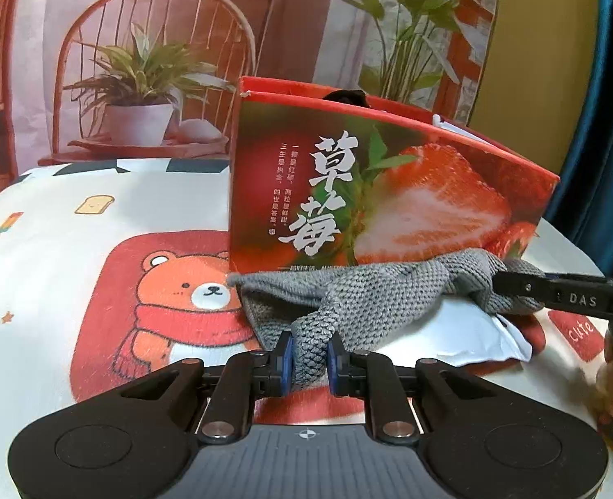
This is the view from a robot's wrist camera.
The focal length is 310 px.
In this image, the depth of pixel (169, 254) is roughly 223 mm.
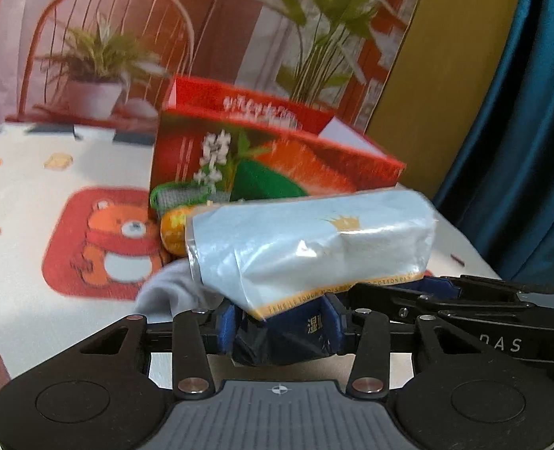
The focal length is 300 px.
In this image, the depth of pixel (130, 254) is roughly 253 mm.
